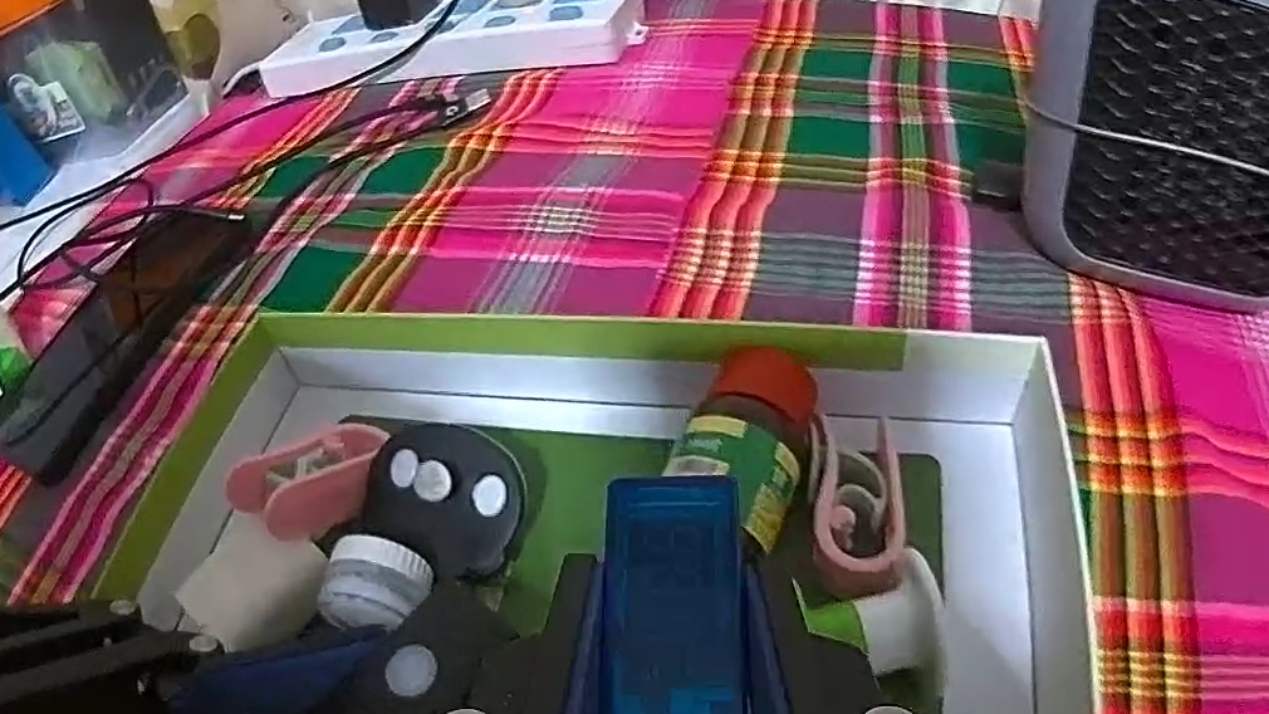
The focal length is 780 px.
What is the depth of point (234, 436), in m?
0.219
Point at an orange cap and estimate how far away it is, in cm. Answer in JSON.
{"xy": [772, 377], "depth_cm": 19.0}
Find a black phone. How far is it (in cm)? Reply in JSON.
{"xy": [179, 253], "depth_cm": 31.0}
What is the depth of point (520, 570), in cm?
19.4
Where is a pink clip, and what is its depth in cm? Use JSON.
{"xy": [304, 485], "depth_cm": 18.0}
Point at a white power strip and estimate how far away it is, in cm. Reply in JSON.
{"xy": [583, 20], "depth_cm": 38.5}
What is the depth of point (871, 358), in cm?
19.6
